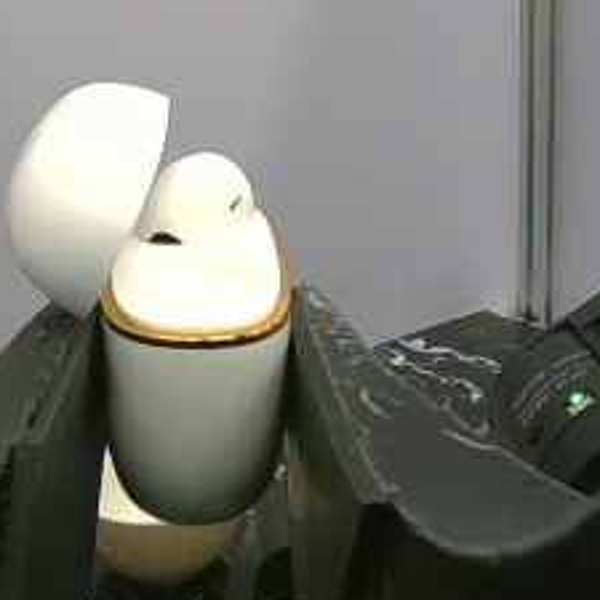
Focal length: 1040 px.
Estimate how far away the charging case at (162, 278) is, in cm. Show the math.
True span ≈ 5.2 cm
Endpoints: (75, 90), (261, 489)
Apparent span = sqrt((261 - 75)^2 + (489 - 90)^2) = 440 px
Distance from the camera = focal length * true span / apparent span = 1040 * 5.2 / 440 = 12.3 cm
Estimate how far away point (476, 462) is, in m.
0.084
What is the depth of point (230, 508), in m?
0.122
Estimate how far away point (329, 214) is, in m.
0.967
